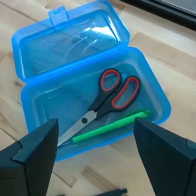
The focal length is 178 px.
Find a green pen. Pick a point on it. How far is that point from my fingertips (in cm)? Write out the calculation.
Where the fingertips would meet: at (101, 127), depth ~ 10.9 cm
Green pen: at (111, 126), depth ~ 28.8 cm
Forward = object depth - fingertip depth = 28.8 - 10.9 = 17.9 cm
Right of the fingertips ~ 3.4 cm
Down from the fingertips ~ 2.9 cm
Distance = sqrt(forward**2 + right**2 + down**2) = sqrt(17.9**2 + 3.4**2 + 2.9**2) = 18.4 cm
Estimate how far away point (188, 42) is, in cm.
33.1
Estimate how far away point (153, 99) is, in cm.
29.7
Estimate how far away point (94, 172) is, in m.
0.277
